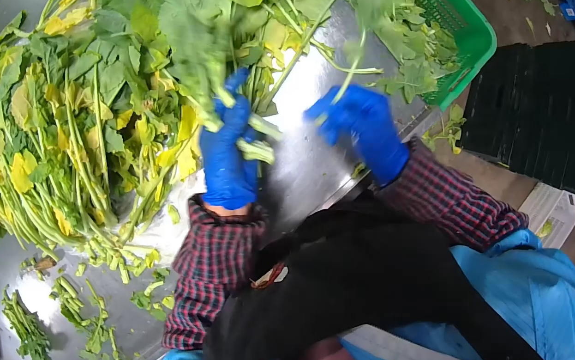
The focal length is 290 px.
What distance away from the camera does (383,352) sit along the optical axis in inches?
5.36

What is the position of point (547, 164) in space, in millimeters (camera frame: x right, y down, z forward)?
(965, -65, 723)

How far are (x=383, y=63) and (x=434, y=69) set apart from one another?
40.6 centimetres

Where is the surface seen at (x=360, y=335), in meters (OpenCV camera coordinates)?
(0.044, 0.094, 0.151)

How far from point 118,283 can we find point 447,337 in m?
0.630

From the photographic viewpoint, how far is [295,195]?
515 mm

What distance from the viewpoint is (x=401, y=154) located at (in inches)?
11.99

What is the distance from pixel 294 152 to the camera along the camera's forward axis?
1.610 feet

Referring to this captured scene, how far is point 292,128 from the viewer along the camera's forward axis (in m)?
0.477

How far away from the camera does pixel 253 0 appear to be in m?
0.381

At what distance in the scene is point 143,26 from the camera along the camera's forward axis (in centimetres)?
34.2

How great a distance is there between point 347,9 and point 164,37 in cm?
32.5

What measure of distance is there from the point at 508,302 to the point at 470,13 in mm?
825

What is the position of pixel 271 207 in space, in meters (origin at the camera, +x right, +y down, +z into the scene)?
(-0.030, 0.051, 0.522)

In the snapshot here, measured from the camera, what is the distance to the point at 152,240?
50.2cm

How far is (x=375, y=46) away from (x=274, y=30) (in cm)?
18.5

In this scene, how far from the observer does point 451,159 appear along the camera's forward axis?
134.7 cm

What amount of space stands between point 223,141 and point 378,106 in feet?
0.555
